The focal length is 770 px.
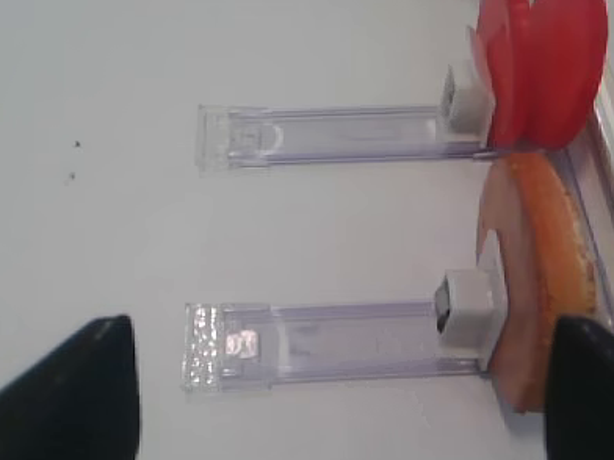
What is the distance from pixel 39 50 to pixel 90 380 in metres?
0.372

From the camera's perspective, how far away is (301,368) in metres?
0.332

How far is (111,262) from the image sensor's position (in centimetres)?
36.0

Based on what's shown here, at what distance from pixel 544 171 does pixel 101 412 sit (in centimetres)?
20.0

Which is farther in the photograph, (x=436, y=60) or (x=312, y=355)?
(x=436, y=60)

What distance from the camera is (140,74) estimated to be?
1.381 feet

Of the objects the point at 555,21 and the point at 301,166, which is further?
the point at 301,166

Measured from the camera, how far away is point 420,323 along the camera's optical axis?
340mm

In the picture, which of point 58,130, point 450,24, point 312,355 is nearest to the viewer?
point 312,355

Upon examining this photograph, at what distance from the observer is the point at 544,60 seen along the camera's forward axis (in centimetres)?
33.8

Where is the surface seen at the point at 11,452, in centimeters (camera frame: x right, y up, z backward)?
(-3.0, -2.3, -8.2)

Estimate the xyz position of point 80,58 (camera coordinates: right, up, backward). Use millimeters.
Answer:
(-126, 96, -428)

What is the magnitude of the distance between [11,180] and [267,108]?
132mm

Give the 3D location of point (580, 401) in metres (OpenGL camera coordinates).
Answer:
(0.037, -0.023, -0.105)

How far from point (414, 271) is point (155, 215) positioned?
0.126 meters

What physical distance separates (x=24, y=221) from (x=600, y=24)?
279 mm

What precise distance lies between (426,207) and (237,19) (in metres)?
0.165

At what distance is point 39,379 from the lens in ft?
0.322

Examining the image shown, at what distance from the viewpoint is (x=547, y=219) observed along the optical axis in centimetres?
25.0

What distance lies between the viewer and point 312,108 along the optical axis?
40.6 cm

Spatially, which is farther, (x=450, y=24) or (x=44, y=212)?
(x=450, y=24)

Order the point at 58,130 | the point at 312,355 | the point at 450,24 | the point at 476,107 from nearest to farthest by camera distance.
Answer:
the point at 312,355 < the point at 476,107 < the point at 58,130 < the point at 450,24

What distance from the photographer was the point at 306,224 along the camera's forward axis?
14.53 inches
